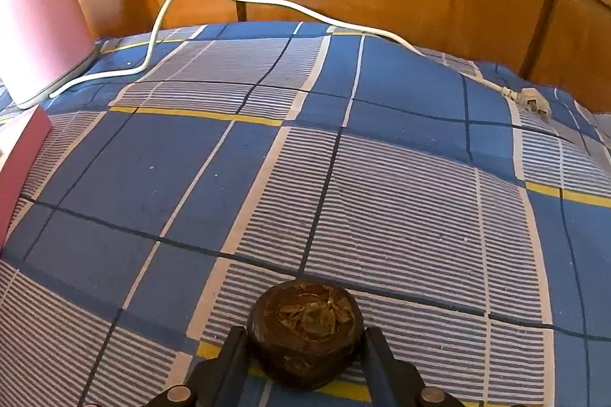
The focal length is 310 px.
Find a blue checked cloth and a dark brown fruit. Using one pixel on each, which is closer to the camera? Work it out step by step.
Blue checked cloth: at (533, 261), depth ≈ 14.4 cm
Dark brown fruit: at (304, 328), depth ≈ 10.5 cm
Compare the depths: 10.5 < 14.4
Answer: dark brown fruit
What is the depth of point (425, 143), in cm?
19.2
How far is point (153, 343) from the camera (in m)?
0.121
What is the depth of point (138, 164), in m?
0.181
